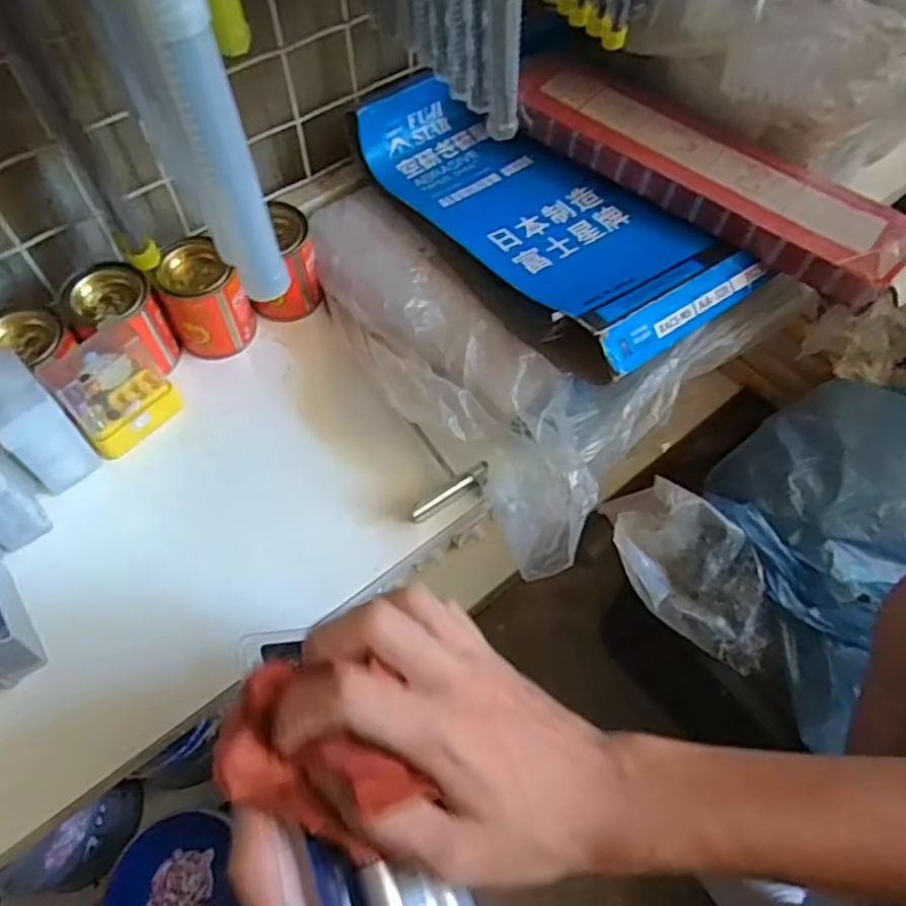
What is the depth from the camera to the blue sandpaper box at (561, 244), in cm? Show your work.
Opposite edges: (357, 111), (720, 315)
True size parallel to the image plane ≈ 29.7 cm
Size in the image = √((720 - 357)² + (315 - 111)²) = 416 px
Focal length ≈ 670 px
Distance from the camera = focal length × true size / size in the image = 670 × 29.7 / 416 = 47.8 cm
